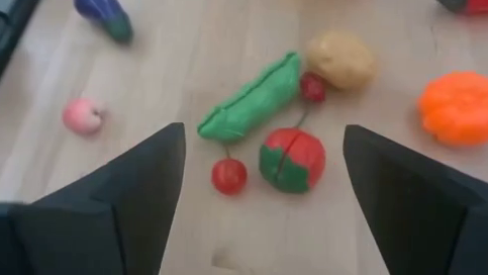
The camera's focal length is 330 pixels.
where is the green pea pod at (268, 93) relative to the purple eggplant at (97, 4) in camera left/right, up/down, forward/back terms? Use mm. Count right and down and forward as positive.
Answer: [152, 82, -58]
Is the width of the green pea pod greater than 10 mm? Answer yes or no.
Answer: yes
